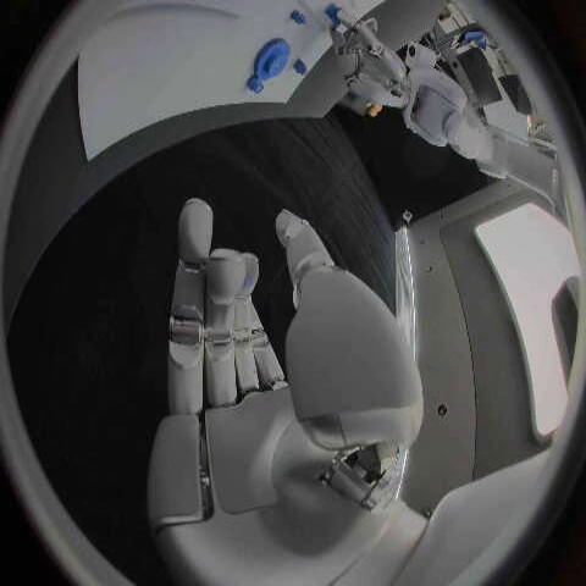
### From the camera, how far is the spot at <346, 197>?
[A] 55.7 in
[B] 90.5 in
[A] 55.7 in

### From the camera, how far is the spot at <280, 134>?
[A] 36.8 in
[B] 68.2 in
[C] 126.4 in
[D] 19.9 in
[A] 36.8 in

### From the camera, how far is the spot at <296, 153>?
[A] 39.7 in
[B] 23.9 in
[A] 39.7 in

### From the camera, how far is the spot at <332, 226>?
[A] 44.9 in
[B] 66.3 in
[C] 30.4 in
[A] 44.9 in

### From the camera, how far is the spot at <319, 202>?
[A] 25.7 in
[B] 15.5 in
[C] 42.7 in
[C] 42.7 in

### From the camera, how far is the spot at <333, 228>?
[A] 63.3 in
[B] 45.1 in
[B] 45.1 in

